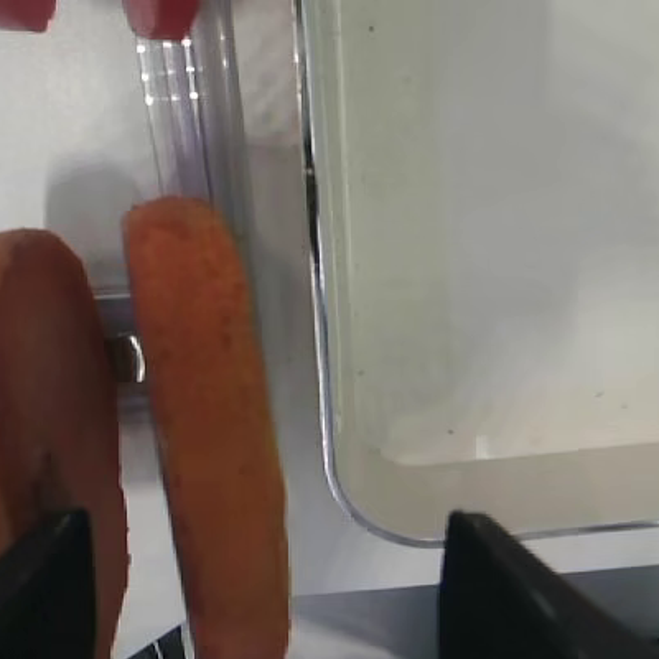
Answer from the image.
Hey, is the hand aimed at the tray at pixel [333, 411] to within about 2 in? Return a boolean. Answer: true
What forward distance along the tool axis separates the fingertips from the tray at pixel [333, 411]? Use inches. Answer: 3.4 in
